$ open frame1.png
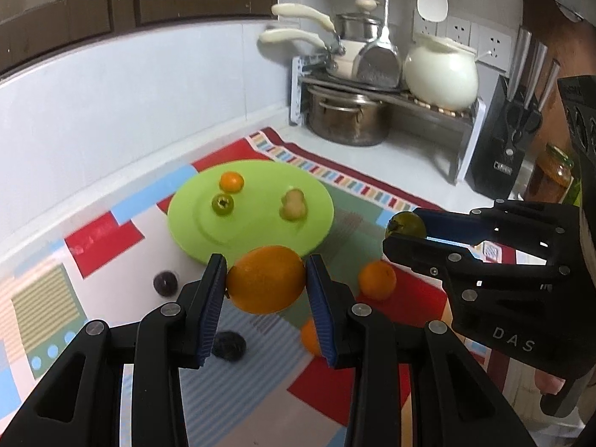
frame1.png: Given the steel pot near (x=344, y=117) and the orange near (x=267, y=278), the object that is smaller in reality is the orange.
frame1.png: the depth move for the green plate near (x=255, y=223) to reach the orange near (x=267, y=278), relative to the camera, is closer
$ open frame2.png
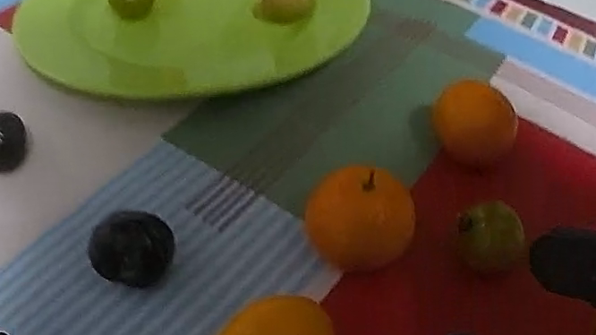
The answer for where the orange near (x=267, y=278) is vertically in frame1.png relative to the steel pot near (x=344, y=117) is down.
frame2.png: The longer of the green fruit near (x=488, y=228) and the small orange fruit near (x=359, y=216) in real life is the small orange fruit.
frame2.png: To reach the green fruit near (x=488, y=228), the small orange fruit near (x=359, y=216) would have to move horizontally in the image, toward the right.
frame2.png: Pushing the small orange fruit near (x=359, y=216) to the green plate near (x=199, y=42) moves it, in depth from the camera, farther
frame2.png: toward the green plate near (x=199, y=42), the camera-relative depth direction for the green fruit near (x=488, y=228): farther
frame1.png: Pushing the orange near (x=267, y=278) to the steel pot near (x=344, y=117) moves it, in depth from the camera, farther
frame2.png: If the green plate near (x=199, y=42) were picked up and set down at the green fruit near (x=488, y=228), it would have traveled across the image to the right.
